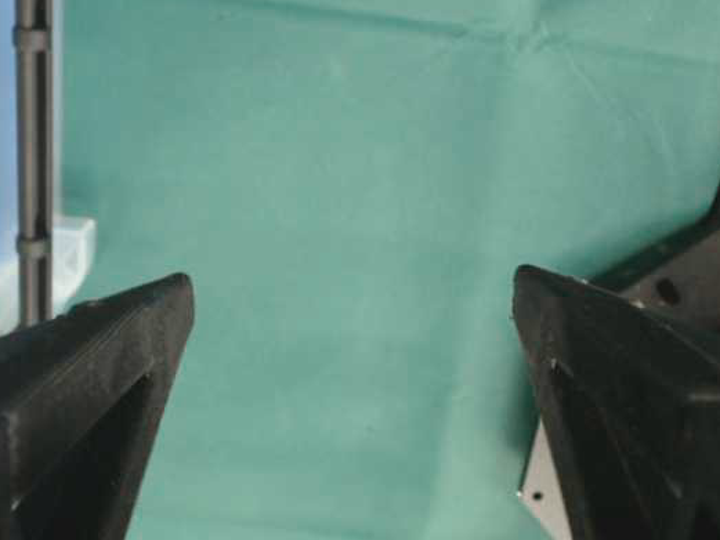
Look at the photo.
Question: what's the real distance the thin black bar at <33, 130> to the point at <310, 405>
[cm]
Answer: around 19 centimeters

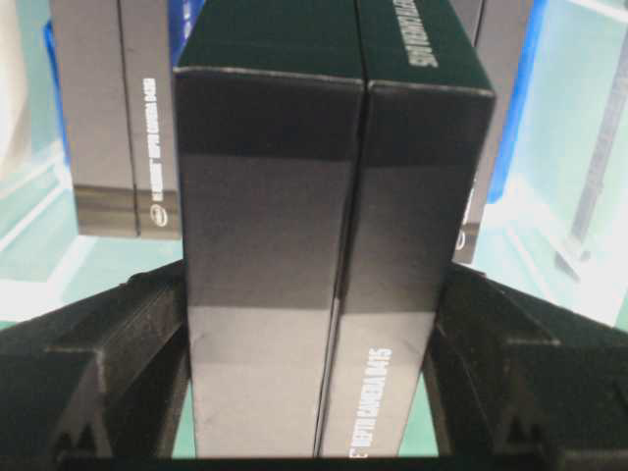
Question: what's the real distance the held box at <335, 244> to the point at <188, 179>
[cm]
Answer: around 3 centimeters

